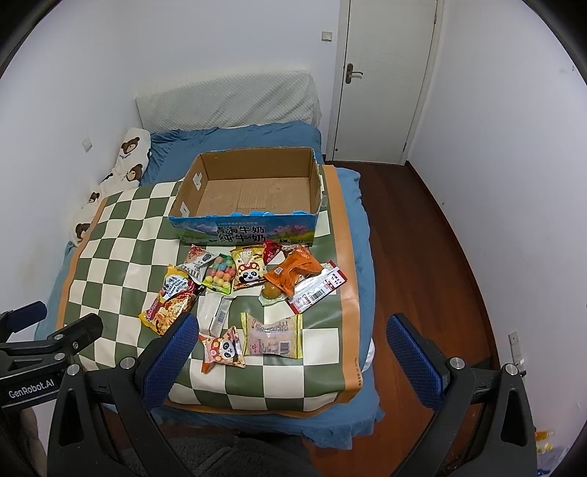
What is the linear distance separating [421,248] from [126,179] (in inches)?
86.26

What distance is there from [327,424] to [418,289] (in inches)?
45.49

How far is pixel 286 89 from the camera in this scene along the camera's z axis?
1.46 m

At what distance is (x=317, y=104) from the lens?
1.60 metres

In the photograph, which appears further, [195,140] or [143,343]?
[195,140]

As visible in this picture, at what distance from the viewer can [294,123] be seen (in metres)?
1.61

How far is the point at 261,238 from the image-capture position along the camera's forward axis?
514 millimetres

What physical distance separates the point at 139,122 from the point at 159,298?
6.276 feet

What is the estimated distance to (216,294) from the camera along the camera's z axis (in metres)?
0.48

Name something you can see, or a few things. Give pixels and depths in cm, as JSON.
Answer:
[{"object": "white door", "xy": [385, 73], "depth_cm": 134.6}, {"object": "empty cardboard box", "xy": [246, 229], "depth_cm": 48.8}, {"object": "noodle pack", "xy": [171, 299], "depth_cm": 44.7}, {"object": "orange packet", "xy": [294, 273], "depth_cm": 47.2}, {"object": "green-and-white checkered mat", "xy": [121, 235], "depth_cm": 54.9}, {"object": "panda packet", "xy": [222, 349], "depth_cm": 38.3}]

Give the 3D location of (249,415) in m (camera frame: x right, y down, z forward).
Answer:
(-0.105, 0.405, 0.440)

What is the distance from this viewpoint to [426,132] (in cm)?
164.5

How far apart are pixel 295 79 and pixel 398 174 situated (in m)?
1.38

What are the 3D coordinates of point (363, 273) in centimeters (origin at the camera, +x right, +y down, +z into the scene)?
(18.2, 5.9, 56.3)

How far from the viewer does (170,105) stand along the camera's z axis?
1.42 metres

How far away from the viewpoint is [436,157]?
5.272 ft

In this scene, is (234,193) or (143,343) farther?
(234,193)

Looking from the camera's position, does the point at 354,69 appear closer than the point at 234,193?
No
